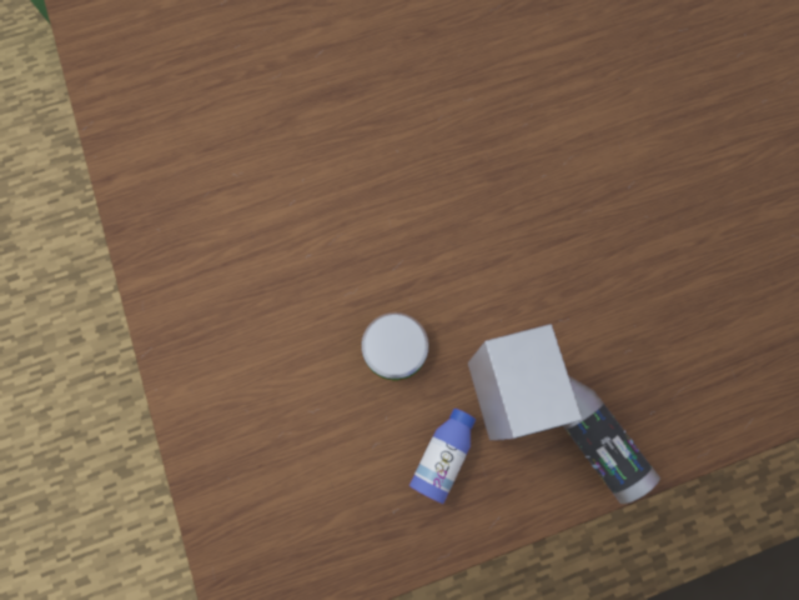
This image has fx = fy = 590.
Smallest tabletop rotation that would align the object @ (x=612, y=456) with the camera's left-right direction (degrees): 56
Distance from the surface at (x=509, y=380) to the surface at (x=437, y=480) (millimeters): 174
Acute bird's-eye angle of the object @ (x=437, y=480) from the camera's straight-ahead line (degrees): 27
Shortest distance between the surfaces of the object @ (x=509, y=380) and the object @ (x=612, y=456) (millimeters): 7
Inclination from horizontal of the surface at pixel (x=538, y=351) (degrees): 0
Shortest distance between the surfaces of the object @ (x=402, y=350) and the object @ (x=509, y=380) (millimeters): 56
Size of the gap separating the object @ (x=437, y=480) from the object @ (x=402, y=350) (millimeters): 67
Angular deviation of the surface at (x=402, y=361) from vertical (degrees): 90
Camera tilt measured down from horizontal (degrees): 76
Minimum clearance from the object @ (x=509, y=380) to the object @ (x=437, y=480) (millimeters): 14
